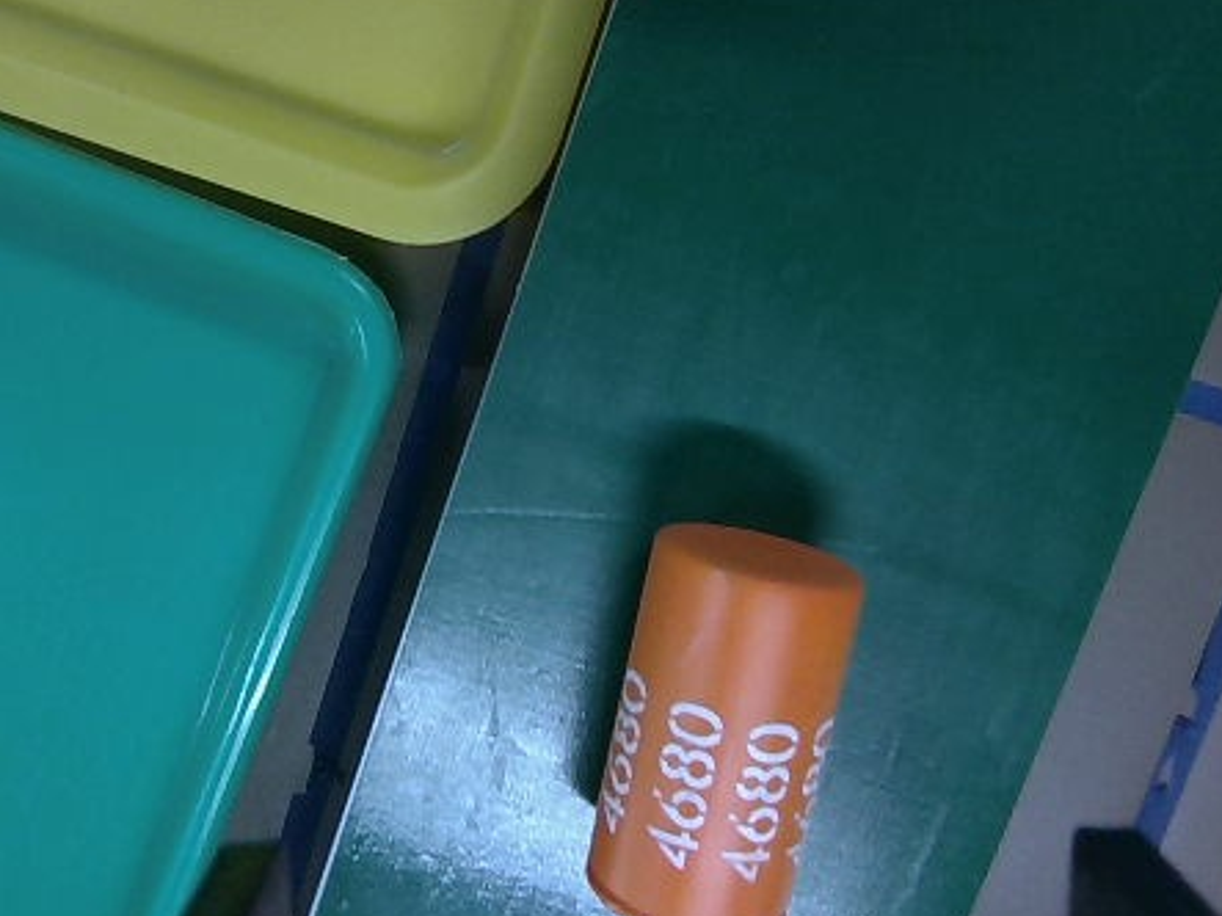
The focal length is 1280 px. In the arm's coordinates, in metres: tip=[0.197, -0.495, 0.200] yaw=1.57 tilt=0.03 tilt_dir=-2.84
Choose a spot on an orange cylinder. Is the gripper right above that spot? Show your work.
Orange cylinder: pixel (746, 611)
Where the gripper would land: (642, 641)
Gap right in the image ≈ 0.020 m
Gap up in the image ≈ 0.009 m
Image right, in the arm's axes = (cos(yaw), sin(yaw)) = (cos(1.57), sin(1.57)) = (0.001, 1.000)
Image up, in the arm's axes = (-sin(yaw), cos(yaw)) = (-1.000, 0.001)
Move = gap right × image right + gap up × image up = 0.020 × (0.001, 1.000) + 0.009 × (-1.000, 0.001) = (-0.009, 0.020) m
Target = tip + move = (0.197, -0.495) + (-0.009, 0.020) = (0.188, -0.475) m
Distance to move = √((-0.009)² + 0.020²) = 0.022 m
Lined up (within 0.02 m)? 0.022 ≥ 0.02, so no
